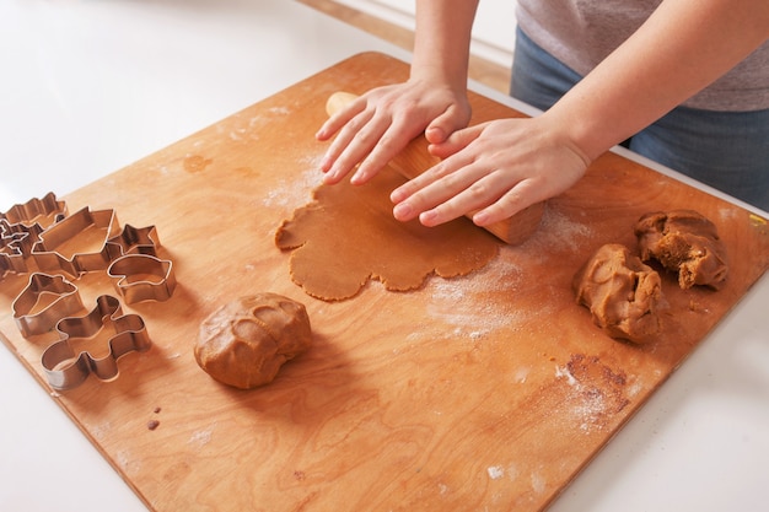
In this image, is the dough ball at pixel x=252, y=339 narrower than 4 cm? no
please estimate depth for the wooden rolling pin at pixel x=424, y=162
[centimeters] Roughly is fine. 106
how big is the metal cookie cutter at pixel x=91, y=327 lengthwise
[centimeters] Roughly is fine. 9
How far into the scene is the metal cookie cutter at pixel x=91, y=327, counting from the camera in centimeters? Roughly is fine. 94
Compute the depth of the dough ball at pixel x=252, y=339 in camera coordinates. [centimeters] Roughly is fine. 88
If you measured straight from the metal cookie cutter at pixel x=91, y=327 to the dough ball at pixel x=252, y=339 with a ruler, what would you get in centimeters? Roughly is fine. 16
